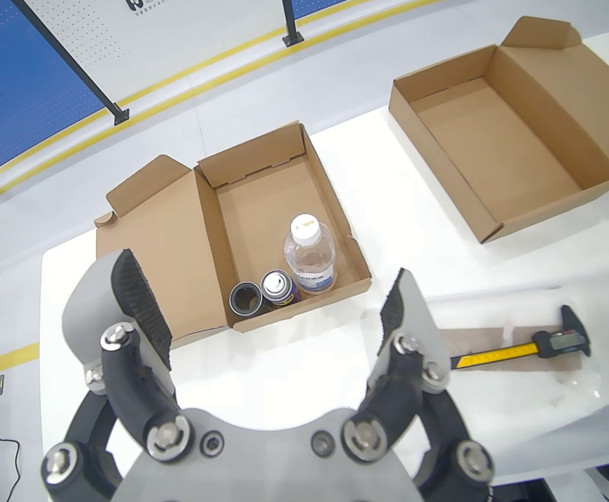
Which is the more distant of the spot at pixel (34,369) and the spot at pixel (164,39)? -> The spot at pixel (164,39)
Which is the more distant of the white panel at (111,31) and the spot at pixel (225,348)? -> The white panel at (111,31)
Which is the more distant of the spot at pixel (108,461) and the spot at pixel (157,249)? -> The spot at pixel (157,249)
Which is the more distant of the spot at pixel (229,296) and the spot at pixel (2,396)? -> The spot at pixel (2,396)
